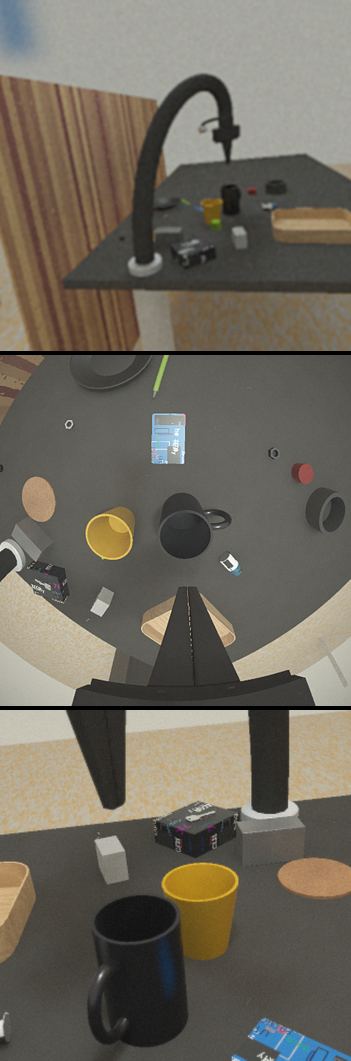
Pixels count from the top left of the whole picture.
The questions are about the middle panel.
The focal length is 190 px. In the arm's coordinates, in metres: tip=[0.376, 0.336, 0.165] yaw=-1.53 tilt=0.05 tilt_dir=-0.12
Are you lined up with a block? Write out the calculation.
Block: at (102, 601)
Where the gripper would land: (180, 517)
Gap right in the picture ≈ -0.165 m
Gap up in the picture ≈ -0.173 m
Picture right, in the arm's axes = (cos(yaw), sin(yaw)) = (cos(-1.53), sin(-1.53)) = (0.041, -0.999)
Picture up, in the arm's axes = (-sin(yaw), cos(yaw)) = (0.999, 0.041)
Move = gap right * picture right + gap up * picture up = -0.165 * (0.041, -0.999) + (-0.173) * (0.999, 0.041) = (-0.180, 0.158) m
Goal = tip + move = (0.376, 0.336) + (-0.180, 0.158) = (0.196, 0.494) m
Length of the move = sqrt((-0.180)^2 + 0.158^2) = 0.240 m
Lined up (within 0.02 m)? 0.240 >= 0.02, so no
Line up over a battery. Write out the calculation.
Battery: at (231, 563)
Where the gripper would land: (180, 517)
Gap right in the picture ≈ 0.099 m
Gap up in the picture ≈ -0.085 m
Picture right, in the arm's axes = (cos(yaw), sin(yaw)) = (cos(-1.53), sin(-1.53)) = (0.041, -0.999)
Picture up, in the arm's axes = (-sin(yaw), cos(yaw)) = (0.999, 0.041)
Move = gap right * picture right + gap up * picture up = 0.099 * (0.041, -0.999) + (-0.085) * (0.999, 0.041) = (-0.081, -0.102) m
Goal = tip + move = (0.376, 0.336) + (-0.081, -0.102) = (0.295, 0.234) m
Length of the move = sqrt((-0.081)^2 + (-0.102)^2) = 0.130 m
Already lined up (within 0.02 m)? 0.130 >= 0.02, so no
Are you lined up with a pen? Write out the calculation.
Pen: at (159, 375)
Where the gripper would land: (180, 517)
Gap right in the picture ≈ -0.033 m
Gap up in the picture ≈ 0.249 m
Picture right, in the arm's axes = (cos(yaw), sin(yaw)) = (cos(-1.53), sin(-1.53)) = (0.041, -0.999)
Picture up, in the arm's axes = (-sin(yaw), cos(yaw)) = (0.999, 0.041)
Move = gap right * picture right + gap up * picture up = -0.033 * (0.041, -0.999) + 0.249 * (0.999, 0.041) = (0.247, 0.043) m
Goal = tip + move = (0.376, 0.336) + (0.247, 0.043) = (0.623, 0.379) m
Length of the move = sqrt(0.247^2 + 0.043^2) = 0.251 m
Lined up (within 0.02 m)? 0.251 >= 0.02, so no
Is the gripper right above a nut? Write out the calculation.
Nut: at (276, 451)
Where the gripper would land: (180, 517)
Gap right in the picture ≈ 0.173 m
Gap up in the picture ≈ 0.127 m
Picture right, in the arm's axes = (cos(yaw), sin(yaw)) = (cos(-1.53), sin(-1.53)) = (0.041, -0.999)
Picture up, in the arm's axes = (-sin(yaw), cos(yaw)) = (0.999, 0.041)
Move = gap right * picture right + gap up * picture up = 0.173 * (0.041, -0.999) + 0.127 * (0.999, 0.041) = (0.134, -0.168) m
Goal = tip + move = (0.376, 0.336) + (0.134, -0.168) = (0.510, 0.168) m
Length of the move = sqrt(0.134^2 + (-0.168)^2) = 0.215 m
Lined up (within 0.02 m)? 0.215 >= 0.02, so no
